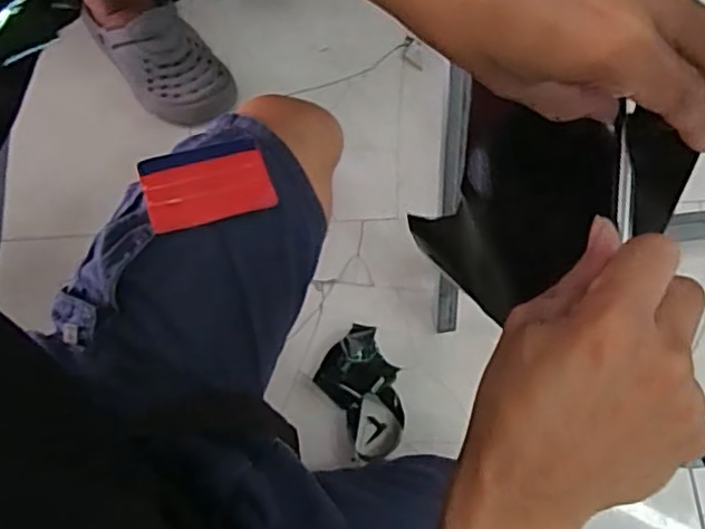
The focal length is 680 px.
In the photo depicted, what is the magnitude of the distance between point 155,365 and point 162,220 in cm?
11.4

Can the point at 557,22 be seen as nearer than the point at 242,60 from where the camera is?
Yes

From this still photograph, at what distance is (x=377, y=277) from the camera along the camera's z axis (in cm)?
88.5

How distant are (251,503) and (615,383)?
34.8 centimetres

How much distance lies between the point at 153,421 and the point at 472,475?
34.2 cm

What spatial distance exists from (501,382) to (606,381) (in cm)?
3.9

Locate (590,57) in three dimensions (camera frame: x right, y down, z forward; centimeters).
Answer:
(7.5, -6.5, 21.3)

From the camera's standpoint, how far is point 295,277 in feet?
1.92

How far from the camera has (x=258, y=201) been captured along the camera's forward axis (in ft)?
1.81

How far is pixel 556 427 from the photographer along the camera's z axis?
0.24 metres

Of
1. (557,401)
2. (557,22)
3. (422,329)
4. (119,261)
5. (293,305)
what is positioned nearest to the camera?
(557,22)

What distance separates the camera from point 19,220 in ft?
2.87

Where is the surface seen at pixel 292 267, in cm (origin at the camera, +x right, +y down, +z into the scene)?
(-5.1, 0.2, 57.5)

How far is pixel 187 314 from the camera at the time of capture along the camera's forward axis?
53.8 cm

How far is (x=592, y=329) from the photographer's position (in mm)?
233

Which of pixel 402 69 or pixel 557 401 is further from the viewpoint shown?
pixel 402 69

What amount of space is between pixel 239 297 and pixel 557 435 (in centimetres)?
35.7

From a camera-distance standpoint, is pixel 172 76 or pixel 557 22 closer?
pixel 557 22

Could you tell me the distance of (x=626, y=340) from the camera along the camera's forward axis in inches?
9.02

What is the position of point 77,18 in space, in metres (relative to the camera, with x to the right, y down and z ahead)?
(-0.400, -0.357, 0.985)

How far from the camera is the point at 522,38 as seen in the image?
219 millimetres

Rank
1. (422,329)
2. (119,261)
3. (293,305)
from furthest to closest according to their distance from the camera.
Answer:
1. (422,329)
2. (293,305)
3. (119,261)

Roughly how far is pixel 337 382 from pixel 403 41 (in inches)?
20.23
